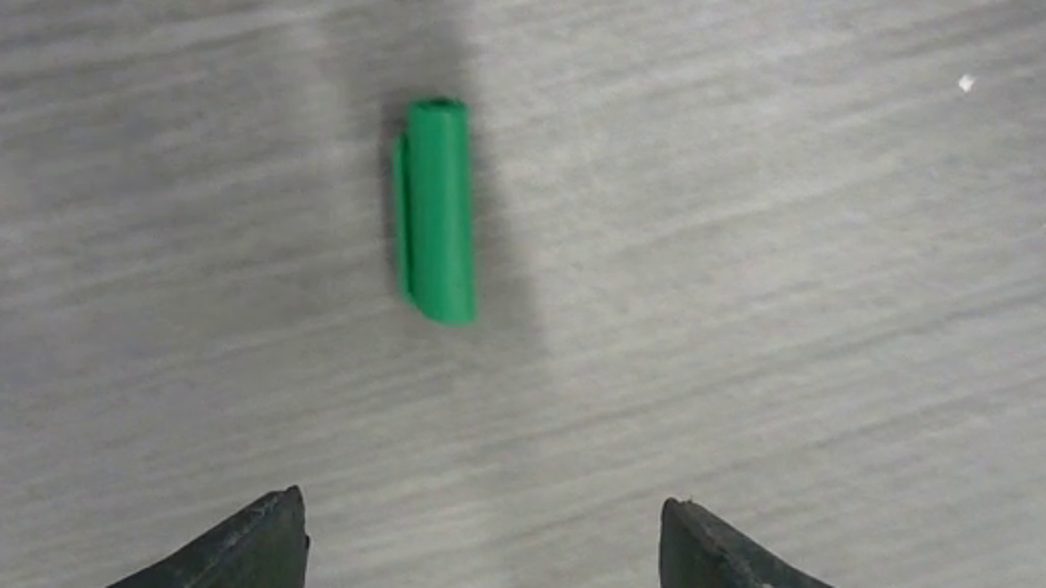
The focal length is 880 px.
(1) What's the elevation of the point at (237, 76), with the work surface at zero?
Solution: approx. 0.0 cm
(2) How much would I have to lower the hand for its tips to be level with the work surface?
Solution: approx. 4.9 cm
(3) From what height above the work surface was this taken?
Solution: approx. 16.7 cm
